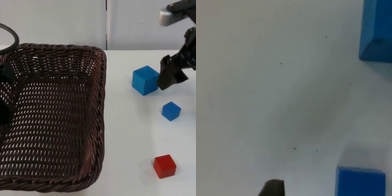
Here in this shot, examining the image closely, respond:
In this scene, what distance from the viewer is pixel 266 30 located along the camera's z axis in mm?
241

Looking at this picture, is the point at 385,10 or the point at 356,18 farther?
the point at 356,18

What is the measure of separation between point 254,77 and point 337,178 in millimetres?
91

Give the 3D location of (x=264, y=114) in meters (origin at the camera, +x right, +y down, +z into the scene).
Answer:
(-0.021, 0.012, 0.232)

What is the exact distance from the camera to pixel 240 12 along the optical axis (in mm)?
244

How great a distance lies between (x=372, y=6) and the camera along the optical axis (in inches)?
7.73

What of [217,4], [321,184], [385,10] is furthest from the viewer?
[217,4]

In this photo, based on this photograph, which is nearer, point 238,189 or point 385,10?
point 385,10

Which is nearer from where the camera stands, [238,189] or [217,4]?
[238,189]

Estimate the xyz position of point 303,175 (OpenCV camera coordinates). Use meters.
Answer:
(0.007, 0.054, 0.225)

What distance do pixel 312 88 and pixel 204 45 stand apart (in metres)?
0.08

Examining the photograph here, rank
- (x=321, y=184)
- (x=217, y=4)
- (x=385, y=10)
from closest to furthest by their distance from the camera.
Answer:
1. (x=385, y=10)
2. (x=321, y=184)
3. (x=217, y=4)

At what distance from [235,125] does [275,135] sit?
2.9cm

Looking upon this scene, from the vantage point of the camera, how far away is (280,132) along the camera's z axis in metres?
0.23

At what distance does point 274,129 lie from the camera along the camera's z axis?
23.0cm

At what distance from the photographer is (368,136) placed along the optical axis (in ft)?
0.75

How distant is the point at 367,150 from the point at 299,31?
0.324 ft

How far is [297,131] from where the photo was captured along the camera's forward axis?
23.0 cm

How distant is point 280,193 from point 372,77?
0.15 meters

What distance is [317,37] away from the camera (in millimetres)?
240

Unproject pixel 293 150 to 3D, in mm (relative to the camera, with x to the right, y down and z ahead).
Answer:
(-1, 37, 228)

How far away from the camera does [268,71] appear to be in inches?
9.32

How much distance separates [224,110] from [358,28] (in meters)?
0.11
